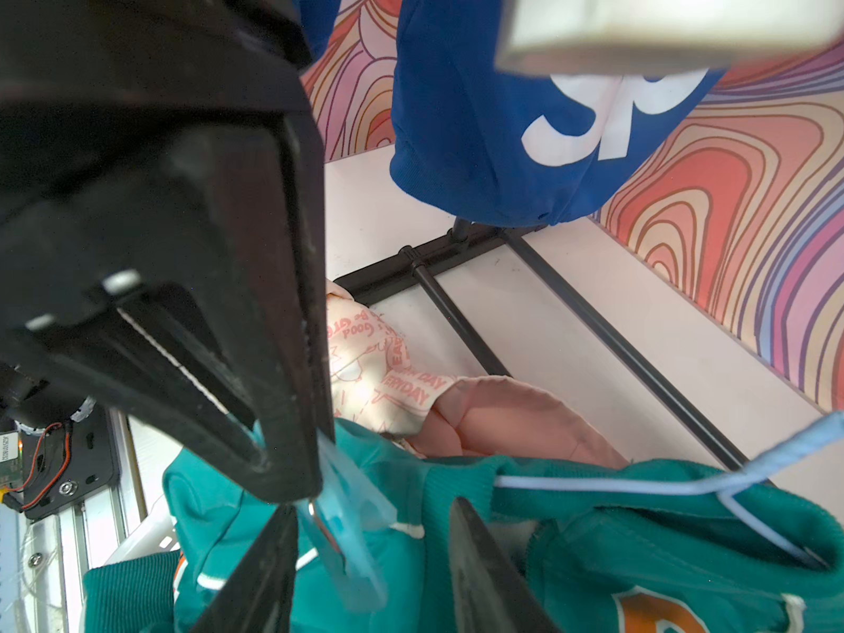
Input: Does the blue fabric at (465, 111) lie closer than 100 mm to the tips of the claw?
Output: No
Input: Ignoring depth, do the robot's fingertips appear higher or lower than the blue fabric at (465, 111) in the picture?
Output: Lower
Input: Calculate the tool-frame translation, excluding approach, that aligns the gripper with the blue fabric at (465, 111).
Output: 65 mm right and 98 mm up
